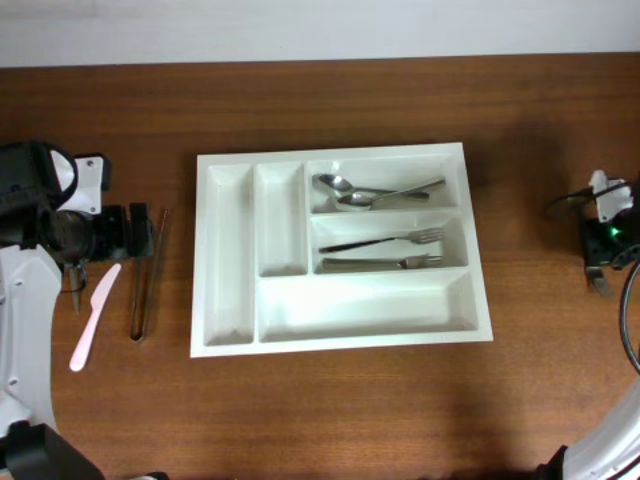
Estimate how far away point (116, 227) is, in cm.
71.7
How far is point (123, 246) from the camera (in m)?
0.718
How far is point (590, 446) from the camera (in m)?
0.655
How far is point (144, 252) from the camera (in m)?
0.737
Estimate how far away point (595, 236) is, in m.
0.868
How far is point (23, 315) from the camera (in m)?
0.479
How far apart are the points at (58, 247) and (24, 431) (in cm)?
20.8
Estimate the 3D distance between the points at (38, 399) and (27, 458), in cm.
5.7
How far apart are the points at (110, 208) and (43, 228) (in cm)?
17.4
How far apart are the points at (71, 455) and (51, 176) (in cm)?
31.1
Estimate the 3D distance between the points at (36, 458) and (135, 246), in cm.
36.8
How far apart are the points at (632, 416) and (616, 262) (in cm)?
33.6
